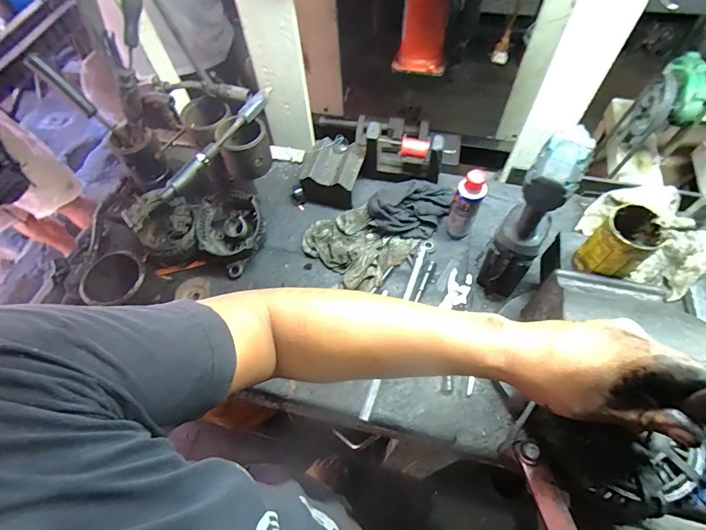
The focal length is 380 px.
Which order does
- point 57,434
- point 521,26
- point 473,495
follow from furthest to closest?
1. point 521,26
2. point 473,495
3. point 57,434

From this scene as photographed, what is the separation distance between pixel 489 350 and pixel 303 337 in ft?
0.544

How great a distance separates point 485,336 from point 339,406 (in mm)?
409

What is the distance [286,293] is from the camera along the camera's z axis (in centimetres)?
37.9

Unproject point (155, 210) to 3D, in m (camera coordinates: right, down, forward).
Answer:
(-0.403, -0.111, 0.777)

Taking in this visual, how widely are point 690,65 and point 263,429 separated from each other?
1511 millimetres

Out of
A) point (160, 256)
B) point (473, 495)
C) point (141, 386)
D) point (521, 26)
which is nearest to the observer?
point (141, 386)

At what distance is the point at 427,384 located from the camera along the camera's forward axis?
0.673 meters

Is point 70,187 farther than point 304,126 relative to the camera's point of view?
Yes

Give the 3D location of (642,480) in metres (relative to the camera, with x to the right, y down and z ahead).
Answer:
(0.237, 0.176, 0.312)

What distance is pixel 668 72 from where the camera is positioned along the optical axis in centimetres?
84.9

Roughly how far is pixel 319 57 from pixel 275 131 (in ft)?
0.979

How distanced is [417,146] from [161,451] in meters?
0.707

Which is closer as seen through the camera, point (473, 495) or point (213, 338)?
point (213, 338)

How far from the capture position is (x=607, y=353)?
276 mm

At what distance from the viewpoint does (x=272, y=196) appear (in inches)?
35.20

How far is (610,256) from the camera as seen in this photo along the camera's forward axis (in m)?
0.530

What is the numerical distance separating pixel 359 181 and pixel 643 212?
52.4 cm

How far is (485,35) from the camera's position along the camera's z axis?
1801 mm

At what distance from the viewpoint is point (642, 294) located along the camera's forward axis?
21.27 inches

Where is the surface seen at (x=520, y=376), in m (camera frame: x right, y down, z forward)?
(0.136, 0.091, 0.310)

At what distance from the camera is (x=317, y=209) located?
855 millimetres

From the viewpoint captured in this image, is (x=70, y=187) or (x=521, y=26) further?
(x=521, y=26)
